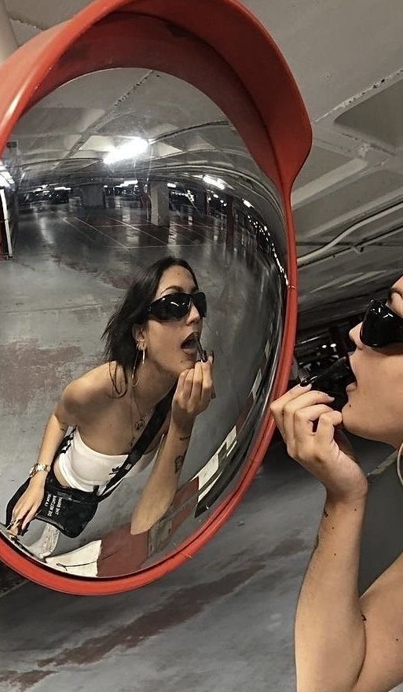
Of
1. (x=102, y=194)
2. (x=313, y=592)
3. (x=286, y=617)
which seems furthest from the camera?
(x=286, y=617)

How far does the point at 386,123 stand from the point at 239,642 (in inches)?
45.9

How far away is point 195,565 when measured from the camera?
1.62m

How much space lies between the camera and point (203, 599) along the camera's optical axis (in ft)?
4.88

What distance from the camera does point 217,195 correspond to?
0.51 metres

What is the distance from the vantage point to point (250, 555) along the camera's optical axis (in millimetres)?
1640

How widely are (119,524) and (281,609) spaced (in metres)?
1.06

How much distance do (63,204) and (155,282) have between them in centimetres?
10

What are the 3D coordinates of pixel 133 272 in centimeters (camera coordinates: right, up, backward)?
(-6, 6, -46)

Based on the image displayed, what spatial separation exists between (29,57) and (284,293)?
35 cm

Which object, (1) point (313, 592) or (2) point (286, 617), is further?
(2) point (286, 617)

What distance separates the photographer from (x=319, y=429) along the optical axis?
58 centimetres

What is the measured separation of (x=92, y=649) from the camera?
1391mm

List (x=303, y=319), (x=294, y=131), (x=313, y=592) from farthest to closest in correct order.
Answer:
(x=303, y=319)
(x=313, y=592)
(x=294, y=131)

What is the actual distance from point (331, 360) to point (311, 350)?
0.79 metres

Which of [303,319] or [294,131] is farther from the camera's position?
[303,319]

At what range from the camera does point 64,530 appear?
484 millimetres

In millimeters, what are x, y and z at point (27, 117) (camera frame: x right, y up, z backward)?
(-118, 154, -382)

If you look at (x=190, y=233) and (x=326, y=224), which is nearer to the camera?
(x=190, y=233)

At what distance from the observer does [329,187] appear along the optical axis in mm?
1160

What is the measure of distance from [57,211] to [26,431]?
169 millimetres

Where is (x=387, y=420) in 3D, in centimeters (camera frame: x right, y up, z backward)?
(19, -8, -58)

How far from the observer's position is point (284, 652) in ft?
4.27
